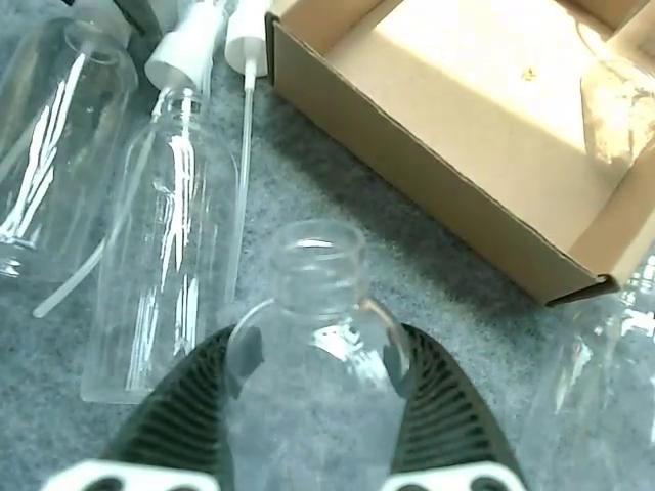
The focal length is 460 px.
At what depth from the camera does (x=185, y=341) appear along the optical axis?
16.4 centimetres

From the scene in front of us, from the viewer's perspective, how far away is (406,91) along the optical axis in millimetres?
211

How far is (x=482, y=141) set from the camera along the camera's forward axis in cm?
20.7

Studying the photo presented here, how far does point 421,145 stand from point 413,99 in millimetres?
61

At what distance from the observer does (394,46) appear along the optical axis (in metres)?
0.218

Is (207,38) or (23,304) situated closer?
(23,304)

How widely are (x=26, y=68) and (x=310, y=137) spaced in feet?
0.401

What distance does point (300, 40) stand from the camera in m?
0.164

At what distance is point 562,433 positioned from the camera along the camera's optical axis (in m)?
0.171

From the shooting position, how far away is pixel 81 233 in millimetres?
177

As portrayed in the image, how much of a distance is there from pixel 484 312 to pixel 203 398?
12.2cm

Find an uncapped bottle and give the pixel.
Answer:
(312,297)

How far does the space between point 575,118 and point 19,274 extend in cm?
24.2

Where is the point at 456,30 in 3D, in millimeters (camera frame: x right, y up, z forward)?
(57, 105, 225)

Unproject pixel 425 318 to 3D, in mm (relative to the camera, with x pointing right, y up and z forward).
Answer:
(34, -28, 180)

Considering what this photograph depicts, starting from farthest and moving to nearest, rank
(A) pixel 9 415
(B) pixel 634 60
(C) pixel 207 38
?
(B) pixel 634 60 → (C) pixel 207 38 → (A) pixel 9 415

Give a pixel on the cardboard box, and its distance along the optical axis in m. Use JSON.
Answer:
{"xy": [409, 174], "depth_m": 0.176}

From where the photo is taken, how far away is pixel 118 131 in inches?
7.57

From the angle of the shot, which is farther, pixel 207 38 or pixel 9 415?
pixel 207 38
